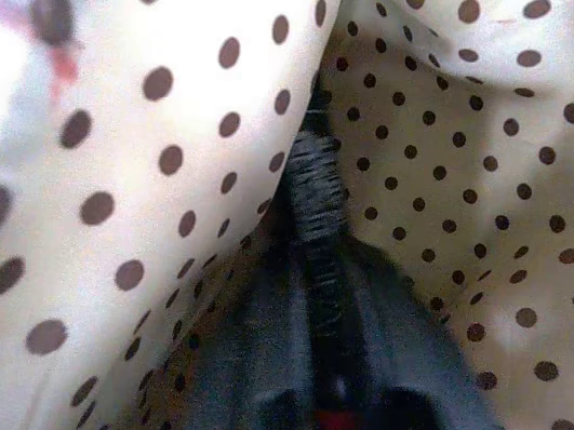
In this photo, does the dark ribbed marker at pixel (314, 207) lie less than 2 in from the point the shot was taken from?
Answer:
no
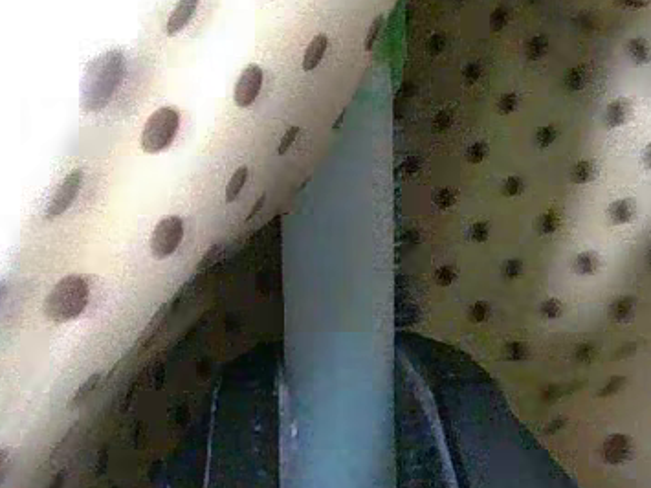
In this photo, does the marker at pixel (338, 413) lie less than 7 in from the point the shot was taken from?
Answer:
yes
